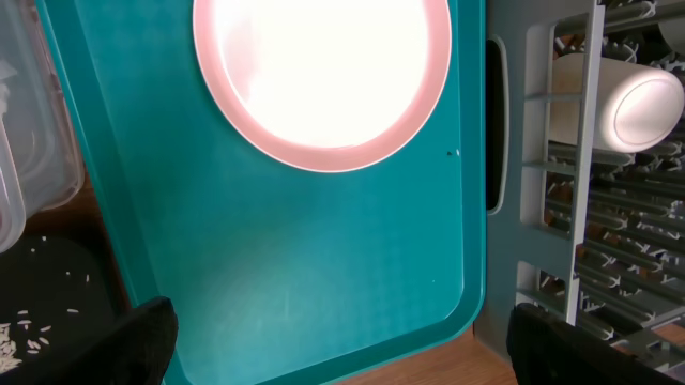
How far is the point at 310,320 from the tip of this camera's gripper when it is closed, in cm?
23.1

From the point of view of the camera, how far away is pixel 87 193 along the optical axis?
0.234m

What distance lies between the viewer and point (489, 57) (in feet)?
0.946

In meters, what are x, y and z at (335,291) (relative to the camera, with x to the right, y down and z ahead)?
(-0.007, 0.088, 0.312)

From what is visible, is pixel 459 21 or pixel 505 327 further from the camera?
pixel 505 327

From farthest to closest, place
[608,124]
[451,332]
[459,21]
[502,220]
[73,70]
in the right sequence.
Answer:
[451,332], [502,220], [459,21], [608,124], [73,70]

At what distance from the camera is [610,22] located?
0.838 feet

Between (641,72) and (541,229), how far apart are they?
0.126 metres

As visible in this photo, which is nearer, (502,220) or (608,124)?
(608,124)

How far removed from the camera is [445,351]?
375mm

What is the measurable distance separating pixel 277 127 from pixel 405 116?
4.07 inches

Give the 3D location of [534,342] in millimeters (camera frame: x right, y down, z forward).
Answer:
(46, 36, 83)

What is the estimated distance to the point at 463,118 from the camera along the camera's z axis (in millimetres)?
310

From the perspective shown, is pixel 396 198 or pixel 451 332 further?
pixel 451 332

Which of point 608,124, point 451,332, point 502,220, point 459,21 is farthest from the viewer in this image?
point 451,332

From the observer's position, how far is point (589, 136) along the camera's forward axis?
231 millimetres

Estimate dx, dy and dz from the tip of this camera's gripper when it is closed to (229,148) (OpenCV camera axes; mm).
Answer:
(-83, -67, 161)

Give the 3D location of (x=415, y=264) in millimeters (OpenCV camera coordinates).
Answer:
(69, 68, 333)

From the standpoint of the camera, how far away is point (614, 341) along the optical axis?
0.352m

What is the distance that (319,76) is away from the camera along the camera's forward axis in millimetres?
261

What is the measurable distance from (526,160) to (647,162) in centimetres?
19.0

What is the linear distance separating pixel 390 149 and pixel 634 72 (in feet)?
0.559

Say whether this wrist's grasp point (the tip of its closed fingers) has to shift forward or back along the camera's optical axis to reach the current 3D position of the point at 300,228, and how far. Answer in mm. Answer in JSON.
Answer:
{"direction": "forward", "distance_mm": 192}

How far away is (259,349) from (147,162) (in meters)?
0.180

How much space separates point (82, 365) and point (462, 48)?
31.5cm

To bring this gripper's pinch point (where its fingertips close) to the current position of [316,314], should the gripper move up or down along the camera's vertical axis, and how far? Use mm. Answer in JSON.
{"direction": "down", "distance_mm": 75}

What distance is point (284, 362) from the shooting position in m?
0.311
